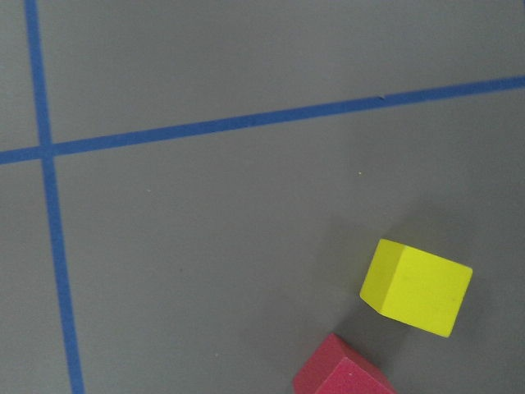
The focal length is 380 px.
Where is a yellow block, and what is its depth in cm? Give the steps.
Pixel: (416, 287)
Edge pixels: (368, 270), (460, 303)
Size in the image = √((460 − 368)² + (303 − 270)²) = 98 px
Real size ≈ 6.7 cm
Distance from the camera = focal length × real size / size in the image = 380 × 6.7 / 98 = 26.0 cm
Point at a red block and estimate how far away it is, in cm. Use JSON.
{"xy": [336, 369], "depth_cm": 25.5}
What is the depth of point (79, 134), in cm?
30.2
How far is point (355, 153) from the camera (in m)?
0.306
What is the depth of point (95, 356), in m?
0.299
